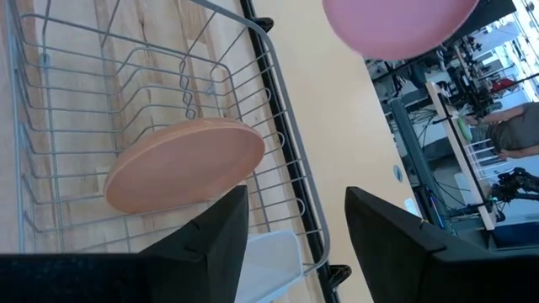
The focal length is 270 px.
Measured along the approach axis, the fingertips are short of the pale pink plate @ (186, 163) by 19 cm.
